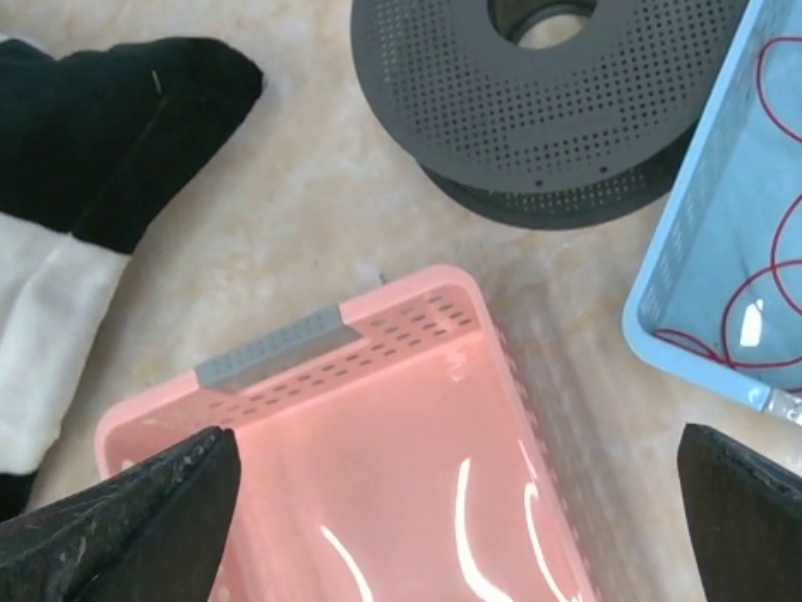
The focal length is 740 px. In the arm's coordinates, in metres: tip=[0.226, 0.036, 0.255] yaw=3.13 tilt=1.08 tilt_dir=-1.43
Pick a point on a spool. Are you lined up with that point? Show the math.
Spool: pixel (538, 119)
Going straight down, the gripper lands at: (593, 463)
Gap right in the picture ~ -0.013 m
Gap up in the picture ~ 0.158 m
Picture right, in the arm's axes = (cos(yaw), sin(yaw)) = (cos(3.13), sin(3.13)) = (-1.000, 0.012)
Picture up, in the arm's axes = (-sin(yaw), cos(yaw)) = (-0.012, -1.000)
Move = gap right * picture right + gap up * picture up = -0.013 * (-1.000, 0.012) + 0.158 * (-0.012, -1.000) = (0.011, -0.158) m
Target = tip + move = (0.226, 0.036) + (0.011, -0.158) = (0.237, -0.122) m
Length of the move = sqrt(0.011**2 + (-0.158)**2) = 0.158 m
Lined up (within 0.02 m)? 0.158 >= 0.02, so no
